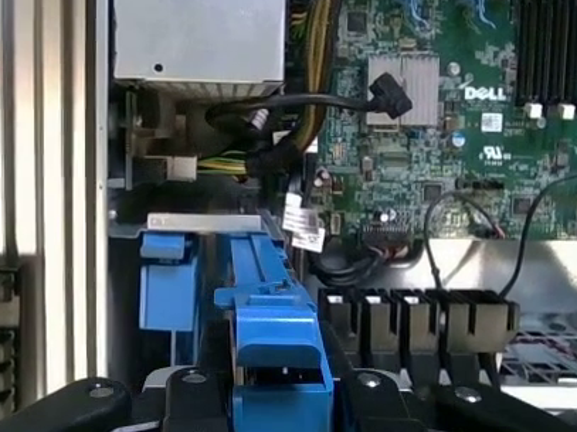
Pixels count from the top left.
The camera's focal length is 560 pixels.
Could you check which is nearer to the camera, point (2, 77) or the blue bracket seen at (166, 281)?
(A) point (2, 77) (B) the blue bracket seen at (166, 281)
B
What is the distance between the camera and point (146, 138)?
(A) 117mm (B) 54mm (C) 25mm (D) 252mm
D
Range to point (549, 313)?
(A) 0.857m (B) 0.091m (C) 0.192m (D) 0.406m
D
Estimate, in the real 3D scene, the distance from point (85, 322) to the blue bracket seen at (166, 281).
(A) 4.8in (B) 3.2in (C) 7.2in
C
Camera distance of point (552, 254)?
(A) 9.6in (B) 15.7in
B
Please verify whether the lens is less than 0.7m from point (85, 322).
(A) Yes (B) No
A
